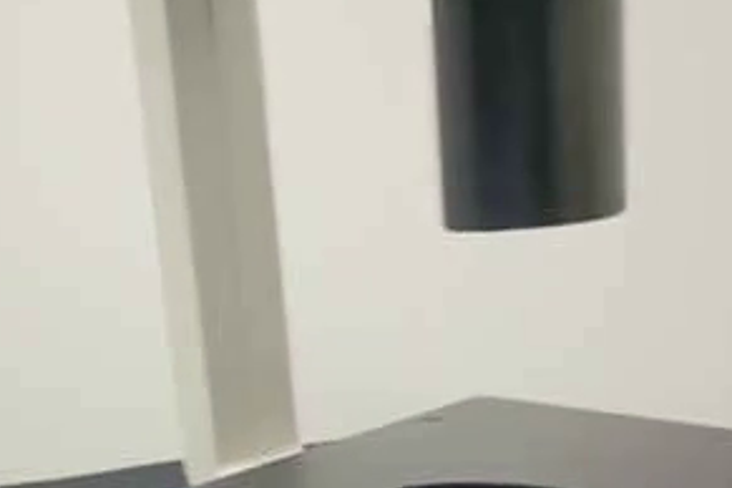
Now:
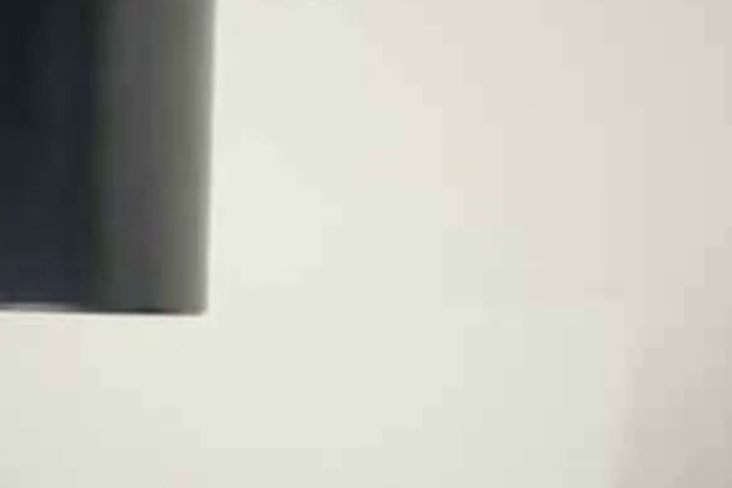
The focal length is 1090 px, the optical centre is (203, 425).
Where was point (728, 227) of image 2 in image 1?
out of view
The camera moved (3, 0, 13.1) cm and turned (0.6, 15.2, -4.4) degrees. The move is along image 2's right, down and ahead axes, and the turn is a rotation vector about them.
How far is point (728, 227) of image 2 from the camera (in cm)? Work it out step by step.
Match in image 1: out of view, so can't triangulate
Depth by eye ≈ 33.4 cm
